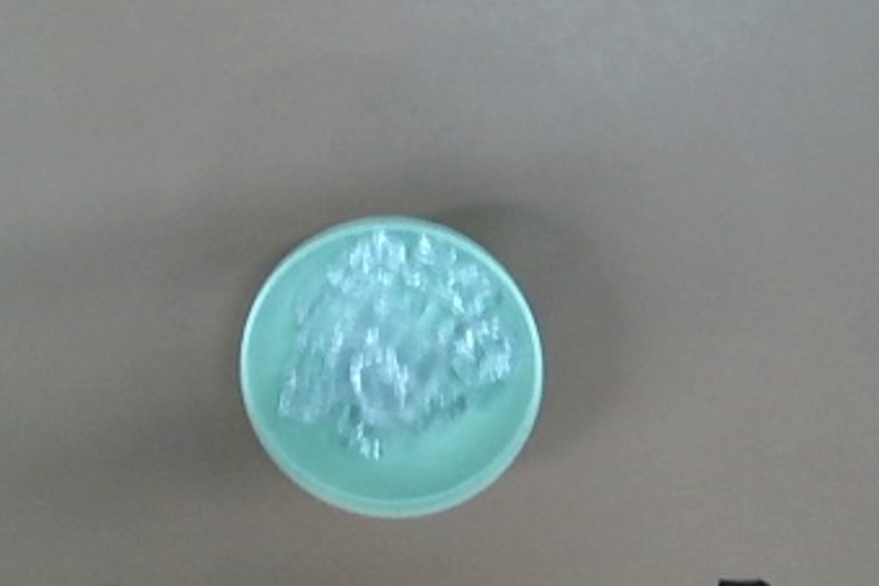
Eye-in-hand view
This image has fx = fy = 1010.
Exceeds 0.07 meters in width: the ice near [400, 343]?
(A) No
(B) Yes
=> B
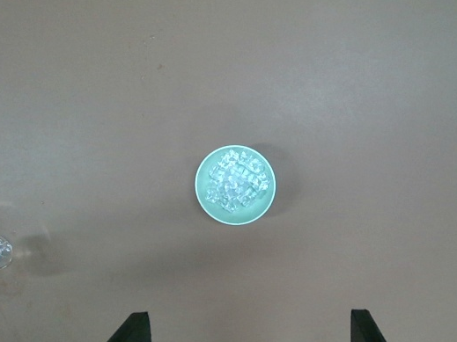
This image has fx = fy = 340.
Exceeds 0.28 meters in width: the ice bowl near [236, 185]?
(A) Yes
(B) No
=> B
